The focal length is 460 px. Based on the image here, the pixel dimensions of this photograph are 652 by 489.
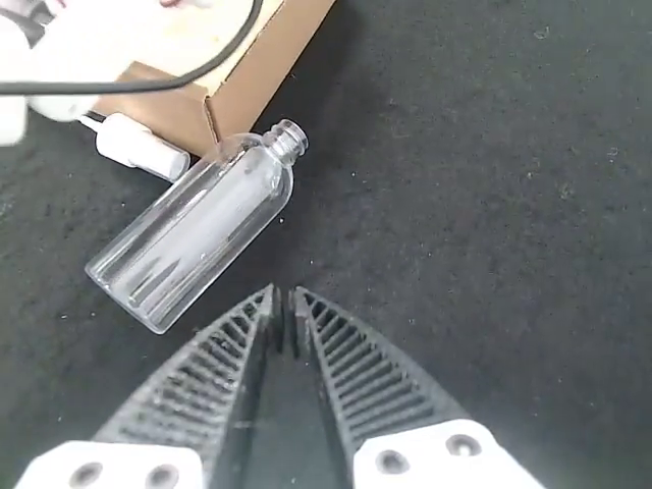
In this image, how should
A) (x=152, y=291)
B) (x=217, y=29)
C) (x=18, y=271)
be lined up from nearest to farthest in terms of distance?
(x=152, y=291)
(x=18, y=271)
(x=217, y=29)

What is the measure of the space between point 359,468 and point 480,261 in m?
0.15

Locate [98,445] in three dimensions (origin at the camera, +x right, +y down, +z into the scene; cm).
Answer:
(-3.8, 3.5, 7.9)

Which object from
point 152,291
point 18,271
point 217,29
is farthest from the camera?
point 217,29

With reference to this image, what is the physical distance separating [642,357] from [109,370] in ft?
0.71

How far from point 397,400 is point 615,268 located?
0.16 m

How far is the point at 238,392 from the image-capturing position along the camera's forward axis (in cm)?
9.5

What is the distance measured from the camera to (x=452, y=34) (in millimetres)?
261

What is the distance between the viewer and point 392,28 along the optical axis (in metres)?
0.26

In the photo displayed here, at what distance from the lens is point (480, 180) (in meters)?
0.22

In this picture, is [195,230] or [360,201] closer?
[195,230]

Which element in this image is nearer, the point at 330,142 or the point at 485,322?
the point at 485,322

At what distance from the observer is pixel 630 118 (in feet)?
0.78

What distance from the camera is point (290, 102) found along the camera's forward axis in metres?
0.24

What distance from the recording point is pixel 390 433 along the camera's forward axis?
0.09 meters

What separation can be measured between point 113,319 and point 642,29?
0.32 meters

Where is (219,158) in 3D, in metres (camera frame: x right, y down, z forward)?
(-0.042, -0.034, 0.194)

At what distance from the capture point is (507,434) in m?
0.18

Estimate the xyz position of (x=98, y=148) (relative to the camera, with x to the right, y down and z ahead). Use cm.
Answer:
(-10.4, -4.3, 21.9)

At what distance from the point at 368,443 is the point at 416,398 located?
0.02 m

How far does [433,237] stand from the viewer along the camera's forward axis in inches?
8.29

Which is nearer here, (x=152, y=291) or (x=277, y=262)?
(x=152, y=291)

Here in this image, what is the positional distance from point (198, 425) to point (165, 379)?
0.02 m
